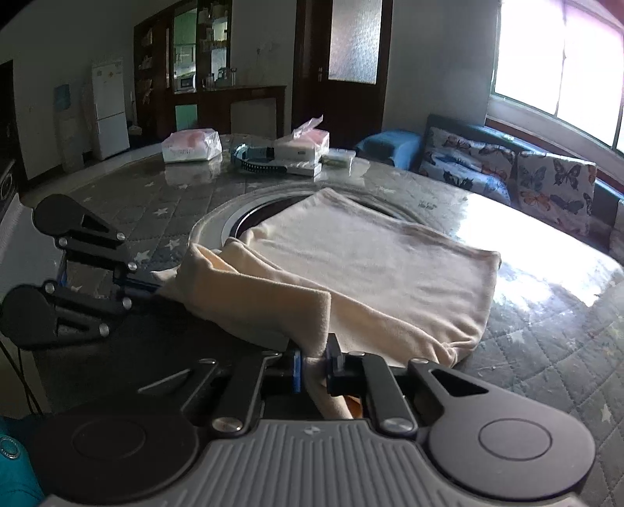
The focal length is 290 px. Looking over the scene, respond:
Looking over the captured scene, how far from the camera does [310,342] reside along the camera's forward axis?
127 mm

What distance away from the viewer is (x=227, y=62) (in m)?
2.400

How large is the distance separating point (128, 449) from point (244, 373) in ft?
0.144

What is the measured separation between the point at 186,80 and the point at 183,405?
5038mm

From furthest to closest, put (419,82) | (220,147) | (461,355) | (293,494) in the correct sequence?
1. (419,82)
2. (220,147)
3. (461,355)
4. (293,494)

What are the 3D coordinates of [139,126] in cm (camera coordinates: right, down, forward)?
(-275.8, -229.3, 360.5)

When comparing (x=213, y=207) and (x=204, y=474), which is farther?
(x=213, y=207)

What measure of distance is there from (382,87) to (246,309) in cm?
233.3

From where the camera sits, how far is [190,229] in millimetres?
354

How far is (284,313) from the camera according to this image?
0.136 meters

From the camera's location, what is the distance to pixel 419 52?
157.8 centimetres

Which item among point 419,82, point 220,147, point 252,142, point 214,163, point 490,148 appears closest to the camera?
point 214,163

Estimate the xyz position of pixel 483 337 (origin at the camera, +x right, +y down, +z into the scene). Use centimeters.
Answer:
(15.8, 6.2, 23.0)

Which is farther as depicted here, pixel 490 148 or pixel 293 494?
pixel 490 148

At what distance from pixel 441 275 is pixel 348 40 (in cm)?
278.0

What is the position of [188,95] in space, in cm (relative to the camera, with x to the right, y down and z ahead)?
(-119.4, -167.8, 222.5)

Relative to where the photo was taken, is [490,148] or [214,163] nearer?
[214,163]

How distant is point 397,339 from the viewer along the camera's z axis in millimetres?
207

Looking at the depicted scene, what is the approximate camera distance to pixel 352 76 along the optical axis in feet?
7.371

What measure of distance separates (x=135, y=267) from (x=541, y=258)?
0.523 m

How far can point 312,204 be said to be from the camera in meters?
0.416

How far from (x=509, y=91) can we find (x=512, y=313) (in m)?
2.802

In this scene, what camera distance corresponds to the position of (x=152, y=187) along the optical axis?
476 mm
